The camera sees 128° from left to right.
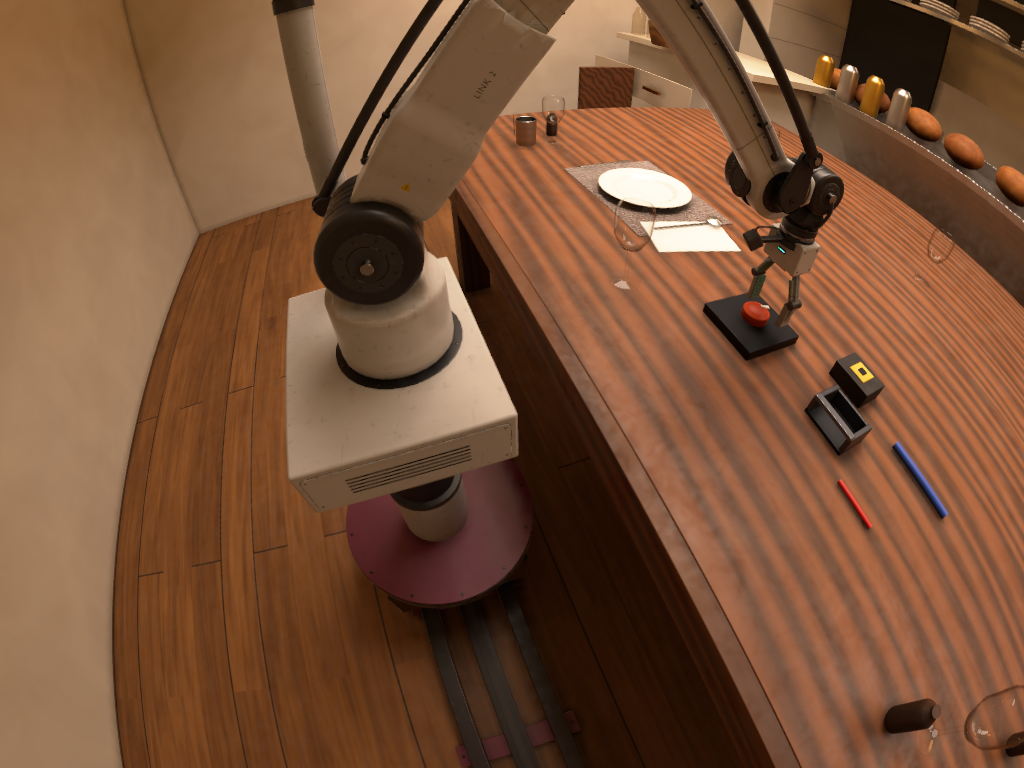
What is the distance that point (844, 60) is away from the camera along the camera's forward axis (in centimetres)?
262.6

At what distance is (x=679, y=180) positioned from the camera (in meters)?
1.216

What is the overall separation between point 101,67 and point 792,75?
381.4cm

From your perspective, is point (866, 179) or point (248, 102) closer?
point (866, 179)

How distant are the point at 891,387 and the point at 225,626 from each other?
1821 millimetres

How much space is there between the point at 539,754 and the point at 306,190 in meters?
3.379

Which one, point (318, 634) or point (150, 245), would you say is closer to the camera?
point (318, 634)

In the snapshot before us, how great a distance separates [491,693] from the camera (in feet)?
3.215

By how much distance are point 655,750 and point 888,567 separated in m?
0.807

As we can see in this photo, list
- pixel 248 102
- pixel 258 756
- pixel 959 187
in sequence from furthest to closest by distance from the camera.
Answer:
pixel 248 102
pixel 959 187
pixel 258 756

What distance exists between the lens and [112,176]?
1535 millimetres

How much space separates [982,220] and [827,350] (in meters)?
1.755

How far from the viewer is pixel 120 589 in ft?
3.595

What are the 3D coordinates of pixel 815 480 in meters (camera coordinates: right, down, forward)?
(0.453, 0.144, 0.570)

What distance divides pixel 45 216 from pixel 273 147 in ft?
5.781

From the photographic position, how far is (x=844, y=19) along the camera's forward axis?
2338 mm

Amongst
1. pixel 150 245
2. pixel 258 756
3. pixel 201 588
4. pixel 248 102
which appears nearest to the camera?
pixel 258 756

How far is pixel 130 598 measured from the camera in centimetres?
108.2

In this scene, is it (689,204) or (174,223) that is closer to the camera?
(689,204)

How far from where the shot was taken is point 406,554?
100.8 centimetres

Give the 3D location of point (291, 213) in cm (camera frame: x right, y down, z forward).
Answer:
(-150.5, -116.4, 273.2)

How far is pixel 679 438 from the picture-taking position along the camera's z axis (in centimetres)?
63.2

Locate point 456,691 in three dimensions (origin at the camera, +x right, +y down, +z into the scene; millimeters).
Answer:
(-140, 777, 972)
